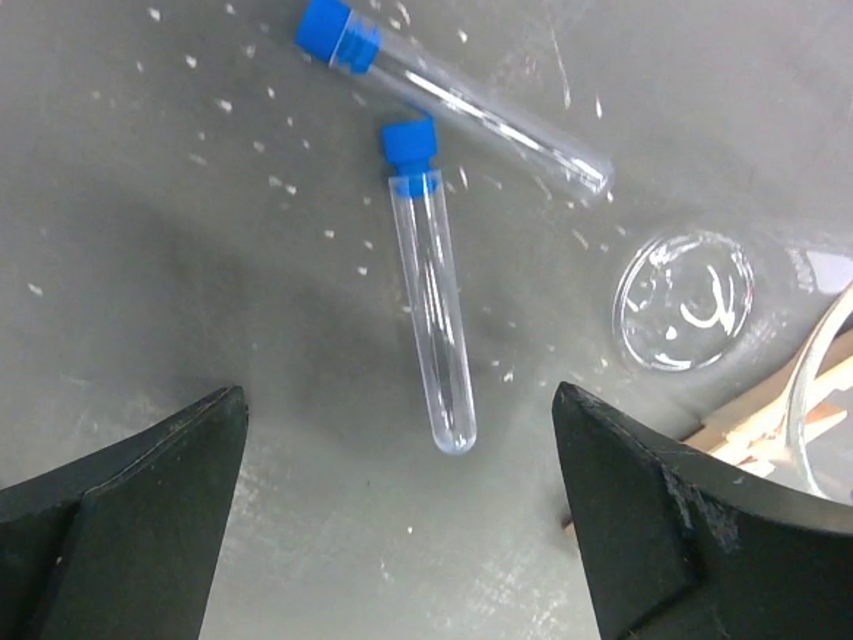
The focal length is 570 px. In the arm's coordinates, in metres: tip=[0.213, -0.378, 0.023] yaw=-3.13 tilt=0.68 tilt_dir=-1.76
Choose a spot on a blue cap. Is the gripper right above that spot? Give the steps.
Blue cap: at (324, 16)
Spot straight below the gripper: (391, 390)
Offset right in the image ~ -0.016 m
Offset up in the image ~ 0.090 m
Image right, in the arm's axes = (cos(yaw), sin(yaw)) = (cos(-3.13), sin(-3.13)) = (-1.000, -0.012)
Image up, in the arm's axes = (-sin(yaw), cos(yaw)) = (0.012, -1.000)
Move = offset right * image right + offset up * image up = -0.016 * (-1.000, -0.012) + 0.090 * (0.012, -1.000) = (0.017, -0.090) m
New position = tip + move = (0.213, -0.378) + (0.017, -0.090) = (0.230, -0.468) m
Distance to move = sqrt(0.017**2 + (-0.090)**2) = 0.092 m
Lined up (within 0.02 m)? 0.092 >= 0.02, so no
